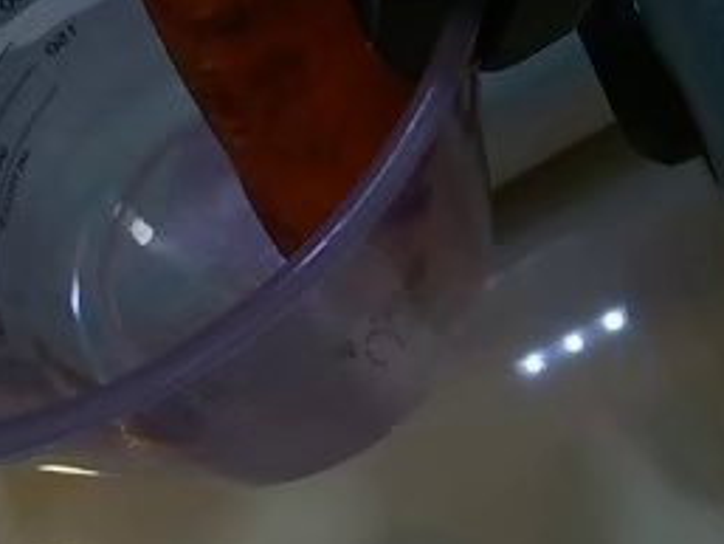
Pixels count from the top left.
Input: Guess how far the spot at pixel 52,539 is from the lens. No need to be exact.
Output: About 25 inches.
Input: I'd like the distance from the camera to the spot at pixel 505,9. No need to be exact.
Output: About 3 inches.
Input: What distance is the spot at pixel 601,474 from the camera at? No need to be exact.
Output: About 23 inches.
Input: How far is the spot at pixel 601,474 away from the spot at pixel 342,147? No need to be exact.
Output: About 20 inches.
